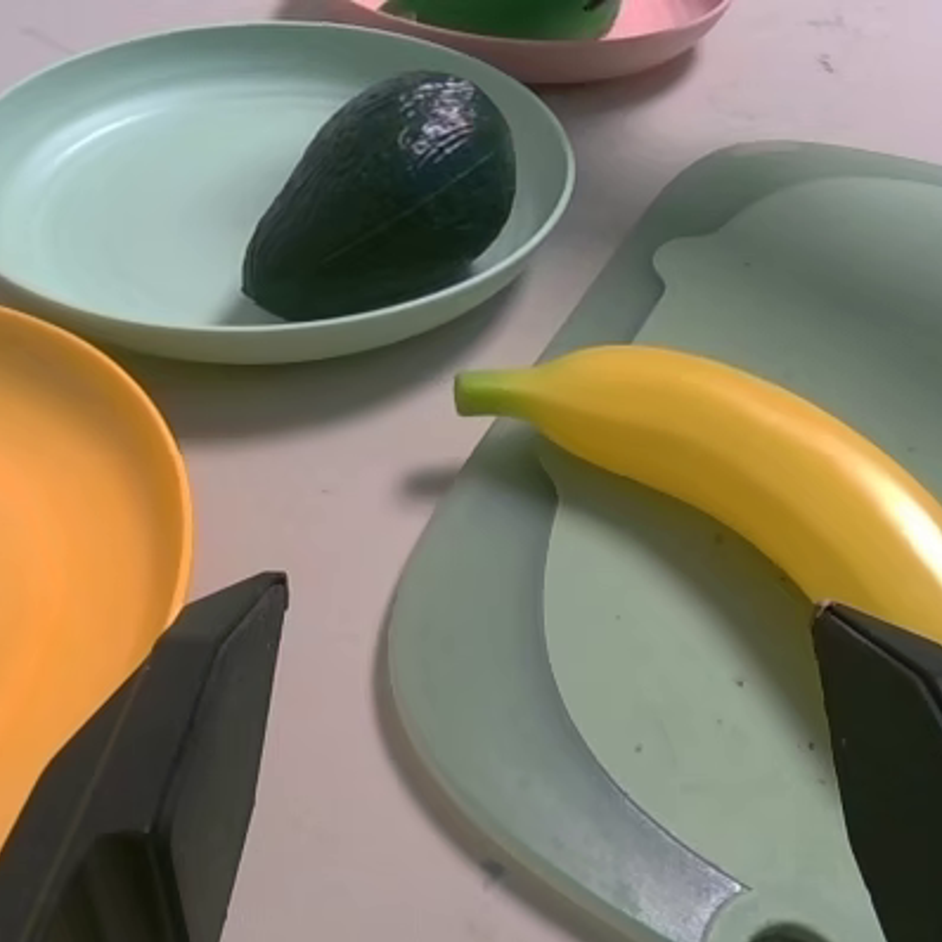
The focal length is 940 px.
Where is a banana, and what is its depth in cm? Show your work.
Location: (680, 424)
Endpoints: (765, 554), (842, 424)
Size in the image = √((842 − 765)² + (554 − 424)²) = 151 px
Real size ≈ 3.6 cm
Depth = focal length × real size ÷ size in the image = 940 × 3.6 ÷ 151 = 22.4 cm
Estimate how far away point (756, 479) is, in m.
0.22
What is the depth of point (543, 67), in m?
0.40
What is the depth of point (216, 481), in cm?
25.1
